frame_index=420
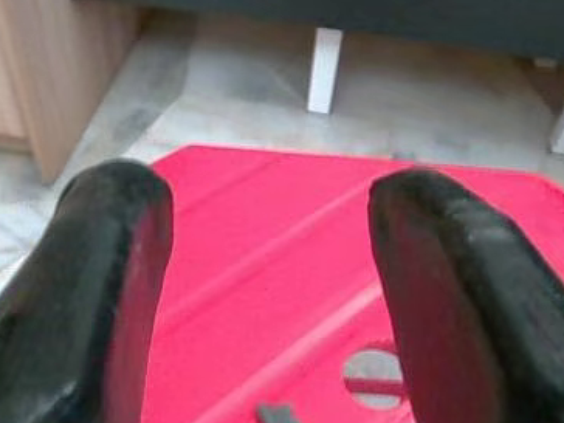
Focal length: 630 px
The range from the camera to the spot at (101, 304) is 2.4 in.
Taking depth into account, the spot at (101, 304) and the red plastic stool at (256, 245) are 9.5 in apart.
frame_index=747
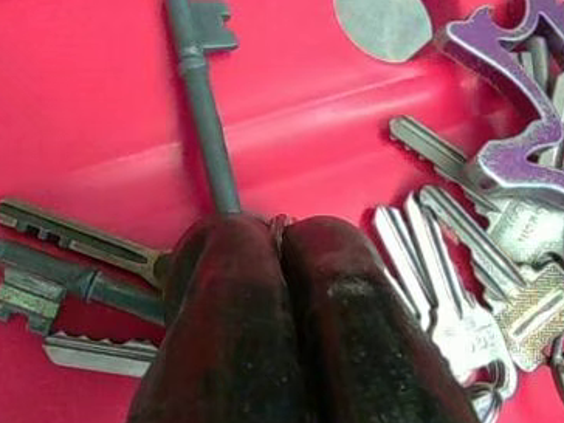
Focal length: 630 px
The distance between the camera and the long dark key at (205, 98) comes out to 4.7 in.
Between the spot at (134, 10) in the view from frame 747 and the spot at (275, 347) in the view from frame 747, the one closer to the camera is the spot at (275, 347) in the view from frame 747.
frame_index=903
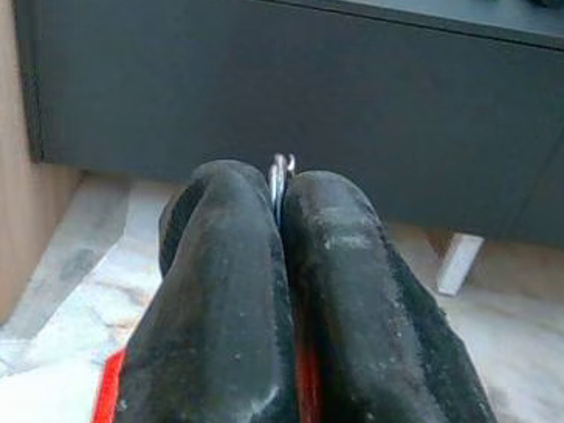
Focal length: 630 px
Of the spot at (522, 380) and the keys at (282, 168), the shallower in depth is the keys at (282, 168).
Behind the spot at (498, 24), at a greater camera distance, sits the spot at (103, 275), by 11.5 in.
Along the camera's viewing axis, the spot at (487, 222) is 40.5 in out.
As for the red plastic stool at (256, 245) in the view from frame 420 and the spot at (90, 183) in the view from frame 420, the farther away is the red plastic stool at (256, 245) in the view from frame 420.
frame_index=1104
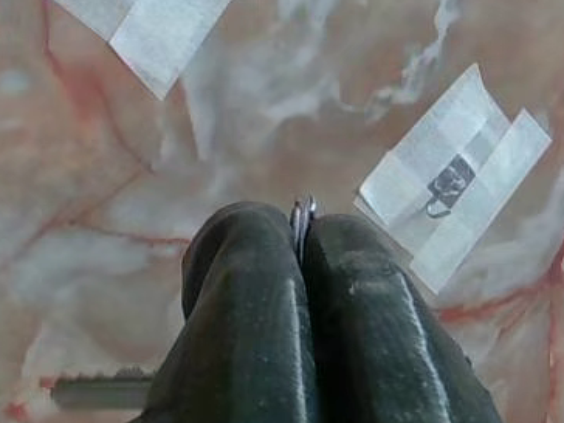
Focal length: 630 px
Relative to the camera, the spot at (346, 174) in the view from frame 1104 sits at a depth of 13.2 in.
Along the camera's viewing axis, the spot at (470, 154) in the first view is 41.3 in out.
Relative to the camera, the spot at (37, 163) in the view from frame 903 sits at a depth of 39.6 in.
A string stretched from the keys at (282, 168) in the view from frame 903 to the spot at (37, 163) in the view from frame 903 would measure 39.1 in.
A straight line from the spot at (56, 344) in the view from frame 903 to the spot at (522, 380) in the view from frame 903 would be 31.4 in long.
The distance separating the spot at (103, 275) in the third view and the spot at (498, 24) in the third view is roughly 30.4 in.
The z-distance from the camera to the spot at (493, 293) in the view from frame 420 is 2.6 in.
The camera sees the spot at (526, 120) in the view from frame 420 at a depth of 43.8 in.
